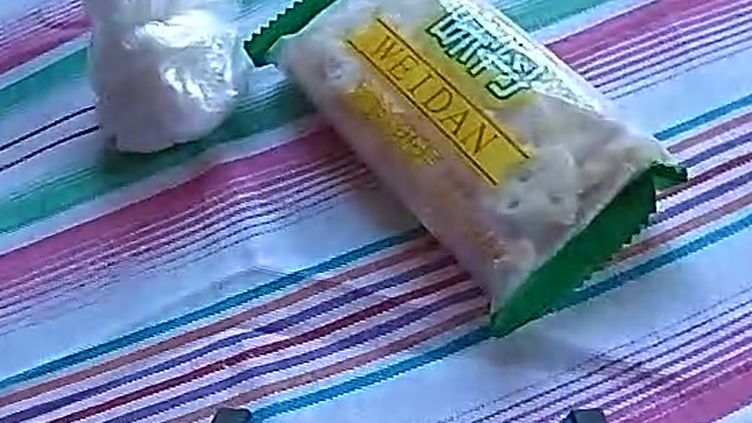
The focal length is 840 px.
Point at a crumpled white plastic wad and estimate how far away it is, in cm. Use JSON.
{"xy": [164, 32], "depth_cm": 21.0}
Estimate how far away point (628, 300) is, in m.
0.186
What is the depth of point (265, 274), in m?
0.203
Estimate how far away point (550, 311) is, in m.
0.188
